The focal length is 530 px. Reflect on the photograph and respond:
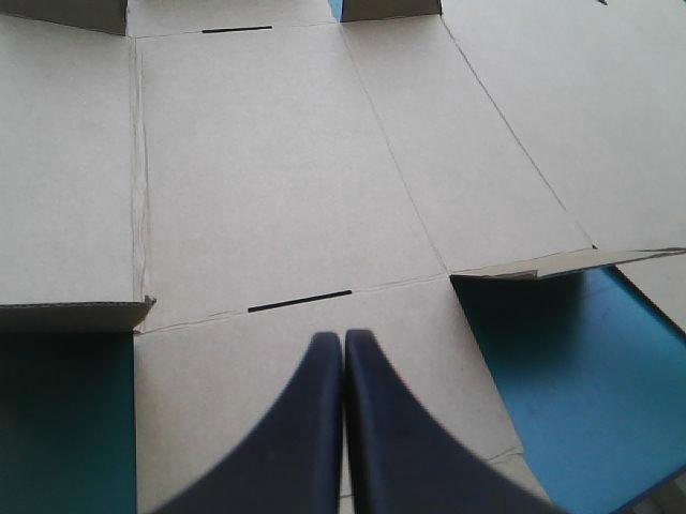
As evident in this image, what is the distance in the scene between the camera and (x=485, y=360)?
0.289 metres

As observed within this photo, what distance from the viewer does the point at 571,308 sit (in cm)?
31.3

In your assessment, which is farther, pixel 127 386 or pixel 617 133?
pixel 617 133

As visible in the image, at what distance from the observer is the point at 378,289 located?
0.312 m

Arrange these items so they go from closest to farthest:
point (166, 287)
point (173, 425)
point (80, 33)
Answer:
point (173, 425), point (166, 287), point (80, 33)

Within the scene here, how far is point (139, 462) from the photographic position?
245 millimetres

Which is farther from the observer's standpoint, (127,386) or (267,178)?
(267,178)

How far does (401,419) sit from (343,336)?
21.3 centimetres

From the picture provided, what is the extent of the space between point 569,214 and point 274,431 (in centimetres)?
32.9

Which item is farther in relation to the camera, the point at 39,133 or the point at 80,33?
the point at 80,33

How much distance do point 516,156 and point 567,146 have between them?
0.145 feet

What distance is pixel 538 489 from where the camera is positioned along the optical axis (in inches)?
9.85

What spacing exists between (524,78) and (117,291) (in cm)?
35.9

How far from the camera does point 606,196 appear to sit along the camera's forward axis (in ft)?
1.219

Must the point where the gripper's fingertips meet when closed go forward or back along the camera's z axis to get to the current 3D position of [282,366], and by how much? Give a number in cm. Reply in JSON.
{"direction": "forward", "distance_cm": 15.8}

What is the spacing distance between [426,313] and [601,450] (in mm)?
108

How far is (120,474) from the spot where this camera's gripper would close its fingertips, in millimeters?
176

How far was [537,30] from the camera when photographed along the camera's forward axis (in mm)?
499

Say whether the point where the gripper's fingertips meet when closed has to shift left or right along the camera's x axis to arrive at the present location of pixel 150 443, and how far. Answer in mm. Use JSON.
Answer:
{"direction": "left", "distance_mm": 90}

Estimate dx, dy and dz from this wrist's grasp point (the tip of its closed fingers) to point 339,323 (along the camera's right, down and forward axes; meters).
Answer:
(-0.001, 0.021, 0.176)

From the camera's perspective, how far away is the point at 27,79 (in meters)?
0.403

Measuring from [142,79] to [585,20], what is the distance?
0.412 m

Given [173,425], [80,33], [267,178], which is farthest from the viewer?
[80,33]

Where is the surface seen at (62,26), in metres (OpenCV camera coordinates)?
(-0.231, -0.171, 0.447)

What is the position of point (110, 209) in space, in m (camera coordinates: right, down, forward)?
(-0.143, -0.013, 0.334)

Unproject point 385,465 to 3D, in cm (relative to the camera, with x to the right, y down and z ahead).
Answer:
(0.6, 3.0, 6.8)

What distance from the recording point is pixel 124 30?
44.7 cm
